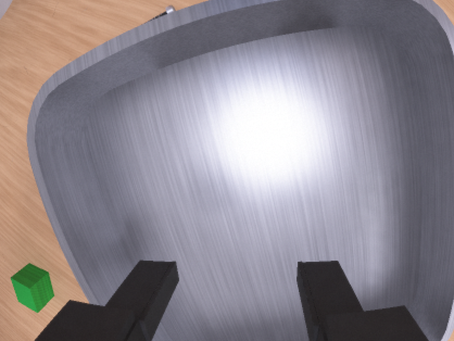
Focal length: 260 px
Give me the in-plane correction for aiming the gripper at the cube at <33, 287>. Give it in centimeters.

left: 17.5 cm, down: 5.3 cm

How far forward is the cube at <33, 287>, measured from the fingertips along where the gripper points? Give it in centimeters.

3.5 cm

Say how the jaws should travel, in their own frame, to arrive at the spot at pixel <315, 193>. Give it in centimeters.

right: 3.9 cm, up: 1.8 cm, forward: 4.9 cm

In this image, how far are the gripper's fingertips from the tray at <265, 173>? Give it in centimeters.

5.8 cm

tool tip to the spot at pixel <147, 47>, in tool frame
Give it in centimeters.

left: 3.6 cm, up: 8.9 cm, forward: 1.4 cm

